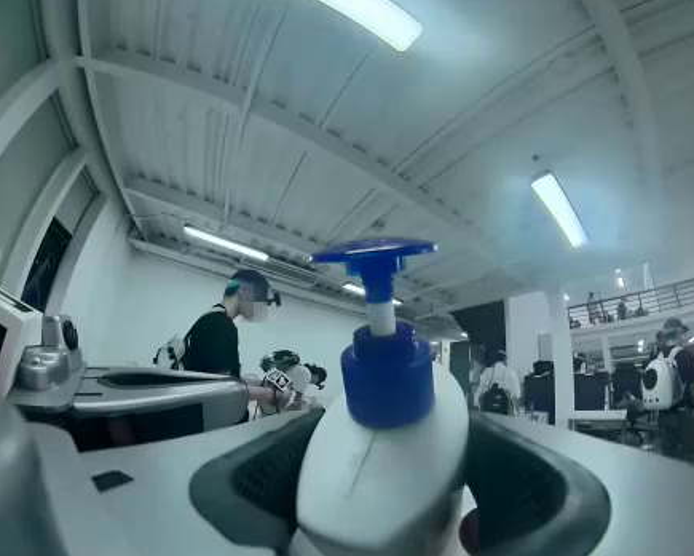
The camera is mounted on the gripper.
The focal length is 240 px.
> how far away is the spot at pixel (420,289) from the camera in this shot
Approx. 410 cm.
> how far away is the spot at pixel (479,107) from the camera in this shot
Approx. 129 cm.
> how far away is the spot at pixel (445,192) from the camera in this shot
Approx. 211 cm.
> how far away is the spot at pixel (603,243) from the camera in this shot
Approx. 196 cm.
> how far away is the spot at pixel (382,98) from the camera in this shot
Approx. 144 cm.
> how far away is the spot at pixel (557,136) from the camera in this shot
Approx. 122 cm.
